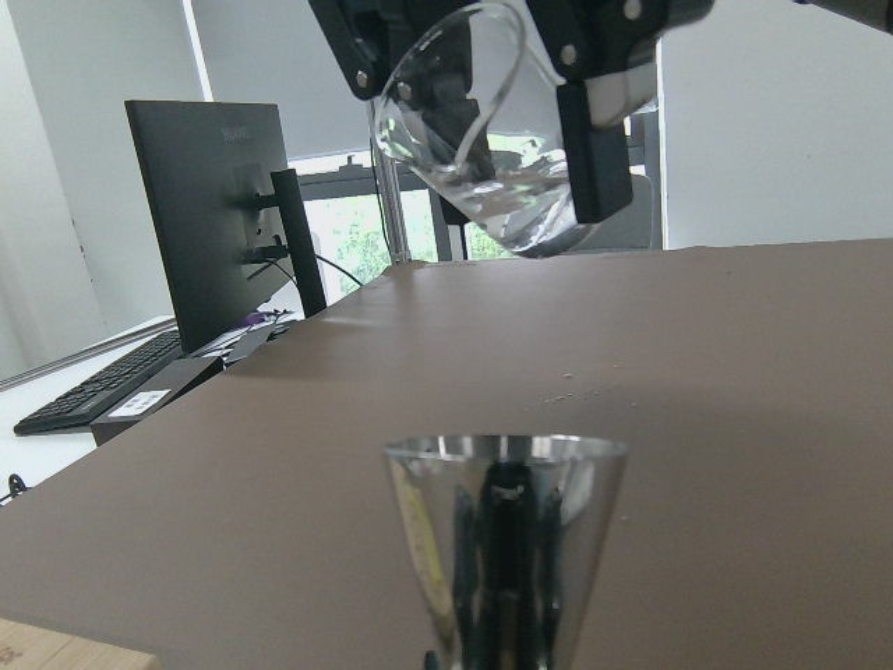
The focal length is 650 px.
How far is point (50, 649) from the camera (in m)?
0.376
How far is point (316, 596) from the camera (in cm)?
41.5
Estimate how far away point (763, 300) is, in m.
0.835
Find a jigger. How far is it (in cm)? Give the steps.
Pixel: (503, 545)
Edge pixels: (410, 552), (602, 552)
Apparent size = 602 − 410 = 192 px
True size ≈ 4.0 cm
Distance = focal length × true size / apparent size = 650 × 4.0 / 192 = 13.5 cm
